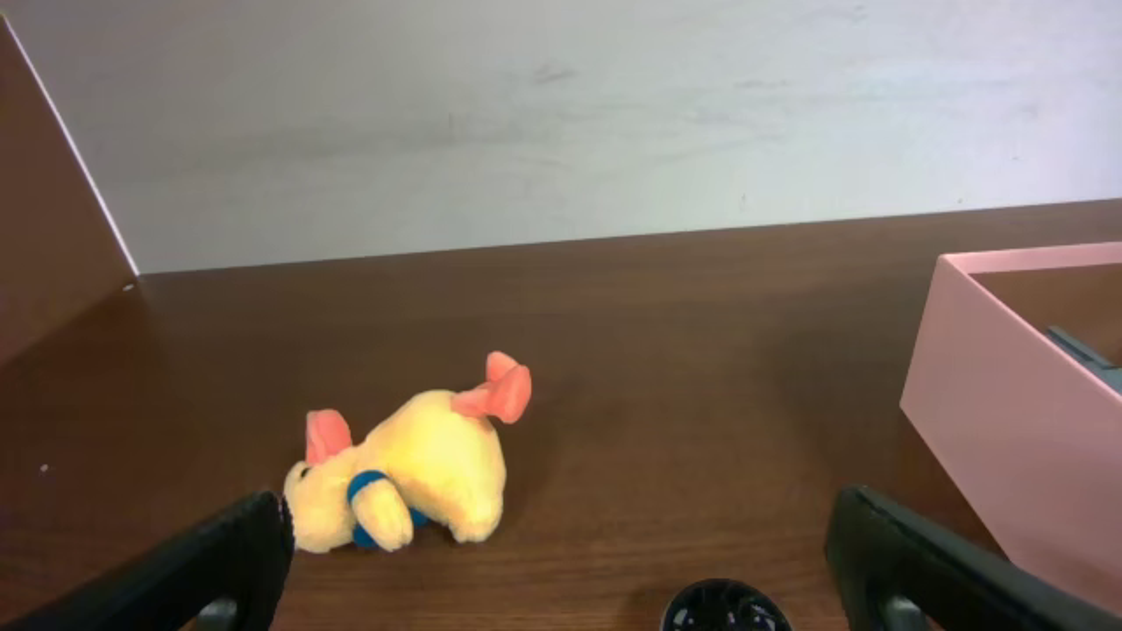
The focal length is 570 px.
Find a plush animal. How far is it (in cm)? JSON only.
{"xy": [423, 474], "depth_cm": 28.7}
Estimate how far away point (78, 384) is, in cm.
47.5
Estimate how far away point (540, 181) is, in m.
0.595
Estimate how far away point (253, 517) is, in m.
0.086
